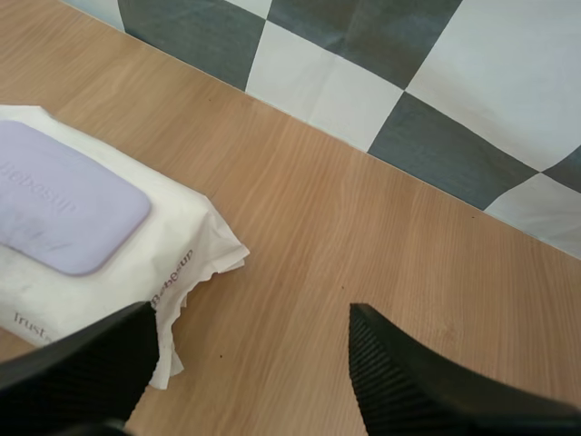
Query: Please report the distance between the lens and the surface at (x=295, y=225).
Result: 12.9 in
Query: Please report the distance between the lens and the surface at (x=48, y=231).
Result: 7.4 in
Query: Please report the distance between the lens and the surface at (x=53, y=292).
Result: 7.2 in
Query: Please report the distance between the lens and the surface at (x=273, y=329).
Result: 10.8 in
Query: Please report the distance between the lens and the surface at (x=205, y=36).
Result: 14.7 in
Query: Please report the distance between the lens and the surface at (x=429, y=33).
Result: 11.6 in
